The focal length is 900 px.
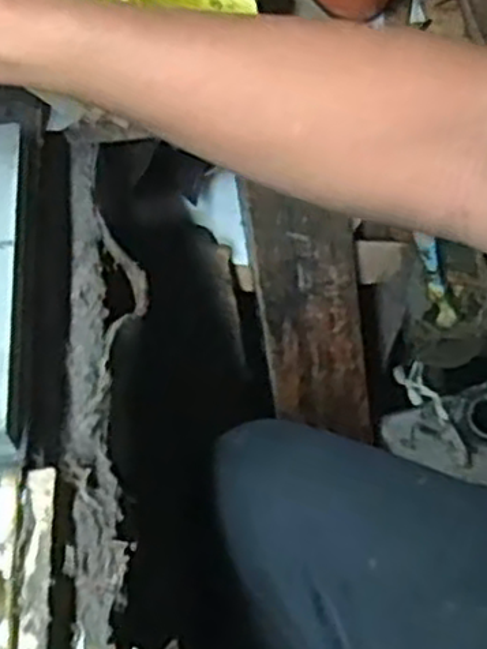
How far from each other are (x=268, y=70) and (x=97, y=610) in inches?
9.68

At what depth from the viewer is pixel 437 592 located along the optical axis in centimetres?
54.4

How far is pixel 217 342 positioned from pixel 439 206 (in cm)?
41.7

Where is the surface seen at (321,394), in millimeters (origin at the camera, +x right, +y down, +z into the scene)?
(71, 62, 831)

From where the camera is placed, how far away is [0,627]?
370 mm

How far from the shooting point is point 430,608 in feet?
1.770

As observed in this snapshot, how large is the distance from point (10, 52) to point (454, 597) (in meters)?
0.389

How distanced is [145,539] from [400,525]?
0.724 feet

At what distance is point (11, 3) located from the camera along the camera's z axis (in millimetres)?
392

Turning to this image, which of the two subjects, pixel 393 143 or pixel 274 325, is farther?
pixel 274 325

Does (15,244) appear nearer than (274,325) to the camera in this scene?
Yes

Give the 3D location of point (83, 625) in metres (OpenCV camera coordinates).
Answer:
(-0.068, 0.127, 0.405)

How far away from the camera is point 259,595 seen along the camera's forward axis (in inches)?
23.65

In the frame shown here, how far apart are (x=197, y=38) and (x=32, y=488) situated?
210 mm

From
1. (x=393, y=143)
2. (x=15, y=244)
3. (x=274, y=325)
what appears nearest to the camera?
(x=393, y=143)

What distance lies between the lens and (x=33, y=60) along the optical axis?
39.3 centimetres

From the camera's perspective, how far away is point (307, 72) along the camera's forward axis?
368mm

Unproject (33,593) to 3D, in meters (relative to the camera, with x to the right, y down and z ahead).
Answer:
(-0.086, 0.109, 0.386)

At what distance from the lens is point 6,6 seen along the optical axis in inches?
15.37

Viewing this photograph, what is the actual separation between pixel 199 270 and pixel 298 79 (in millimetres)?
410

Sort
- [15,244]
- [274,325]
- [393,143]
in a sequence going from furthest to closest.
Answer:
[274,325] → [15,244] → [393,143]

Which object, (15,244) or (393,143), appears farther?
(15,244)

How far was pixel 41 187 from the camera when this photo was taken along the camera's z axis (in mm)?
503
